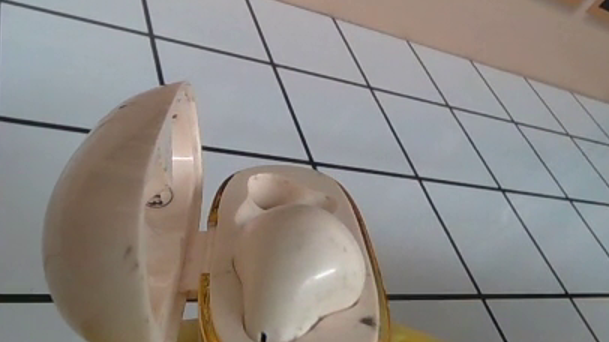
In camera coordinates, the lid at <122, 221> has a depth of 2in.
